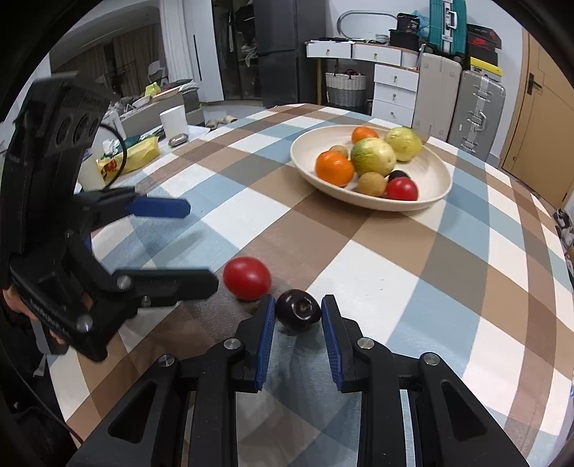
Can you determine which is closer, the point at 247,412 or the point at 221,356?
the point at 221,356

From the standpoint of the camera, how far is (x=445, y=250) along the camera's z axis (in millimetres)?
176

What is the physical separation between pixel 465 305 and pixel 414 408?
0.126 metres

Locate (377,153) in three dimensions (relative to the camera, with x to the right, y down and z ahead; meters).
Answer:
(0.084, -0.099, 0.204)

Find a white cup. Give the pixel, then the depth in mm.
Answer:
(174,120), 599 mm

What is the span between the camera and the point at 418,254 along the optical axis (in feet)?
0.577

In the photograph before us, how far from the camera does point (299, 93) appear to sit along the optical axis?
1777mm

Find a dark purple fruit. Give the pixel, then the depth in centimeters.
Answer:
[298, 310], 12.3 centimeters

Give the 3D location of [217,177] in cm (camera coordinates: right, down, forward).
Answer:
(-10.7, -9.5, 27.3)

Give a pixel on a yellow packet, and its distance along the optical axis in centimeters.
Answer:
[129,158], 50.0 centimeters

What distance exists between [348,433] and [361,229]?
0.549 feet

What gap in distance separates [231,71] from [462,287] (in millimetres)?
3263

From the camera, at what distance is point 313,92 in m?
1.847

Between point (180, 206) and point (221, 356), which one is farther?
point (180, 206)

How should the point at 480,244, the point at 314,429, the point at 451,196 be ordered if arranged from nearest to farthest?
the point at 314,429
the point at 480,244
the point at 451,196

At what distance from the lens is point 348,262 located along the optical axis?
0.174 metres

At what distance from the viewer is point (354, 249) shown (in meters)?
0.183

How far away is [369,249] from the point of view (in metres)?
0.182

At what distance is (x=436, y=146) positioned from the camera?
344 millimetres

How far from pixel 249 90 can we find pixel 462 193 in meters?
2.891
